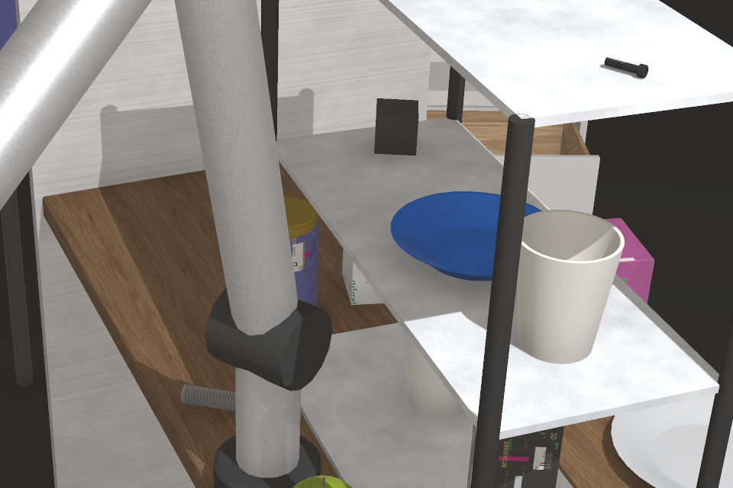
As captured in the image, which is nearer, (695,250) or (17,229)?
(17,229)

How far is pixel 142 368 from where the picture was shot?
1.504 m

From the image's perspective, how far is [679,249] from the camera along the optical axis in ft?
10.043

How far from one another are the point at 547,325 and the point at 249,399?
0.314 m

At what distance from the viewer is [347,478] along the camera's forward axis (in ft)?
4.428

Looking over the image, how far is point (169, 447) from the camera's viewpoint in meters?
2.111

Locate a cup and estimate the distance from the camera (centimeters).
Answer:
[564,287], 105.0 centimeters

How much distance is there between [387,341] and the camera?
1.557 meters

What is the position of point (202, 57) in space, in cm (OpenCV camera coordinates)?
(-12.0, -13.7, 104.3)

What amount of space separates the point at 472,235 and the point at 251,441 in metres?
0.273

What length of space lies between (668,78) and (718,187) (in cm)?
245.2

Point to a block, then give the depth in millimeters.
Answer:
[396, 126], 1385 millimeters

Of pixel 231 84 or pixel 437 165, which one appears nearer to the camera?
pixel 231 84

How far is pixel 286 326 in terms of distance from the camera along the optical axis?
3.977 ft

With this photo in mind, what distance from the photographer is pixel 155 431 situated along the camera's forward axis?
2085 mm

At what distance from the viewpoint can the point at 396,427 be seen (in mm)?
1423

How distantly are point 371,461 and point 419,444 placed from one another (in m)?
0.056

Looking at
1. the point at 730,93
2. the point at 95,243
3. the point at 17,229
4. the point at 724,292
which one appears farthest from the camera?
the point at 724,292

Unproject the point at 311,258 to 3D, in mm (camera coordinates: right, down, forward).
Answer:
(-60, 15, 1542)
